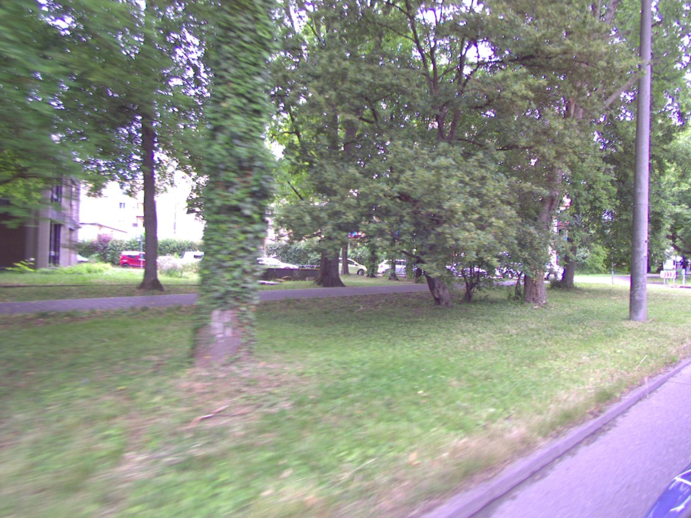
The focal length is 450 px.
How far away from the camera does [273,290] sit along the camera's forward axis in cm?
1628

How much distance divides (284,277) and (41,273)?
1112 cm

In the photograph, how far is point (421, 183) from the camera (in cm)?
756

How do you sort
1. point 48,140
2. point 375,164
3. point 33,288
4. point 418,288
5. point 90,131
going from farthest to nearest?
point 418,288 > point 33,288 > point 375,164 > point 90,131 > point 48,140

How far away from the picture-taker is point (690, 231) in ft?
129

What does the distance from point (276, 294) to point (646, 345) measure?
10.2 meters

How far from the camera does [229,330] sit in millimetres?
8229

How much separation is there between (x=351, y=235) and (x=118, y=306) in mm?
6333

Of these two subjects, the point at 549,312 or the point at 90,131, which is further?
the point at 549,312

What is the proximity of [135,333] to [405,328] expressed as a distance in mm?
5117

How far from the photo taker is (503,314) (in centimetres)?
1186

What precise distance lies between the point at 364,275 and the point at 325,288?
14.1 m

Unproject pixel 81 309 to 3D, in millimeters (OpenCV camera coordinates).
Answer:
(-5940, 1086, 9882)

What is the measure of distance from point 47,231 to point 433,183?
20908 millimetres

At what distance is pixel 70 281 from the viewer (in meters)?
16.3

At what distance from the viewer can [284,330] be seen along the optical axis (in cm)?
860

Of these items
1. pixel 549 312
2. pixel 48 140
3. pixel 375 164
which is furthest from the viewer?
pixel 549 312

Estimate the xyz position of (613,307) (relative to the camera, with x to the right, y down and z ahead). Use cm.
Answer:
(775, 136, 1324)

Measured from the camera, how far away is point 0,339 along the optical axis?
7.13m

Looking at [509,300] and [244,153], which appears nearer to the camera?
[244,153]

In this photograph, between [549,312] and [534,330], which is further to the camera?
[549,312]

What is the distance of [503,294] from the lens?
18.9 m

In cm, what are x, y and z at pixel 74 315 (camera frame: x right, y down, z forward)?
(-565, 113, 916)
